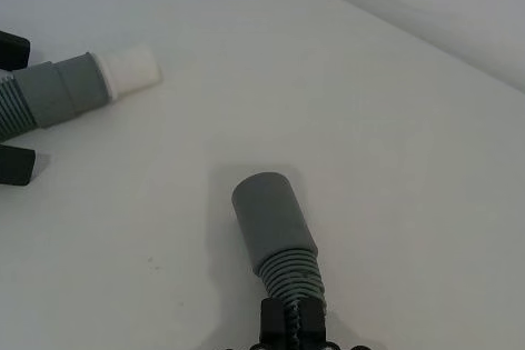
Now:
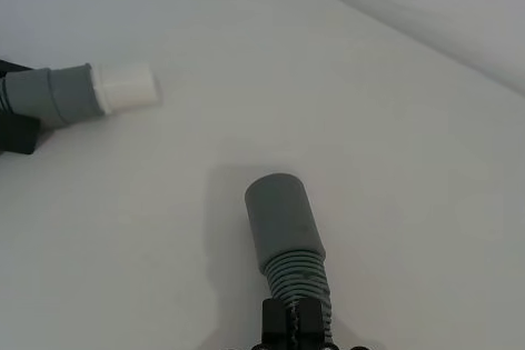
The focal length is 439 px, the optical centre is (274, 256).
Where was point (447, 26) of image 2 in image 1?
[448, 30]
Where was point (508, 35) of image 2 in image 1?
[509, 39]
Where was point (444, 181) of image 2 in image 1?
[444, 185]
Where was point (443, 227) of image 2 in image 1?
[443, 231]
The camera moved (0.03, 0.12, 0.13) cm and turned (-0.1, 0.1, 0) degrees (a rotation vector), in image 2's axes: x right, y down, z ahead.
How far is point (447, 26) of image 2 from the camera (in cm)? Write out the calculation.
In image 1: (448, 30)
Lens distortion: small
Corrected for the turn = (448, 30) rotated by (0.1, -0.1, 0) degrees = (447, 29)
Disparity in y = 29 - 26 = 3 px, too small to triangulate
Depth ≈ 24.1 cm
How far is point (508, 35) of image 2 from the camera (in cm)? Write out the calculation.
In image 1: (509, 39)
Lens distortion: small
Corrected for the turn = (509, 39) rotated by (0.1, -0.1, 0) degrees = (508, 38)
Disparity in y = 38 - 35 = 3 px, too small to triangulate
Depth ≈ 23.9 cm
